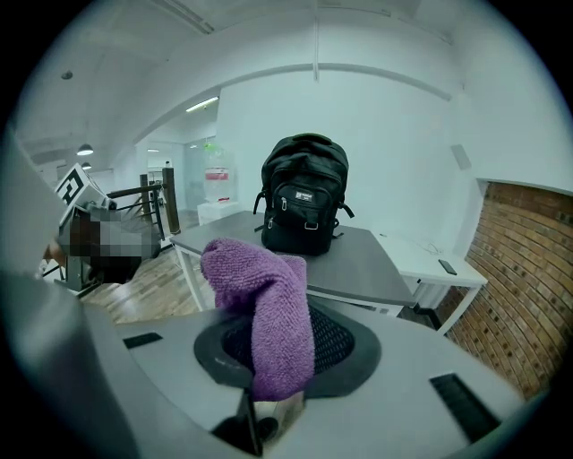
The spot at pixel 165,238 or the spot at pixel 272,251, which one's closer?
1) the spot at pixel 272,251
2) the spot at pixel 165,238
1

Is the spot at pixel 177,283 more than 50 centimetres from where the picture was taken?
1) Yes
2) No
1

Nearer to camera: the spot at pixel 295,113, or the spot at pixel 293,151?
1) the spot at pixel 295,113
2) the spot at pixel 293,151
2

Can you see whether the spot at pixel 317,212 or the spot at pixel 253,182 is farther from the camera?
1) the spot at pixel 317,212
2) the spot at pixel 253,182
2

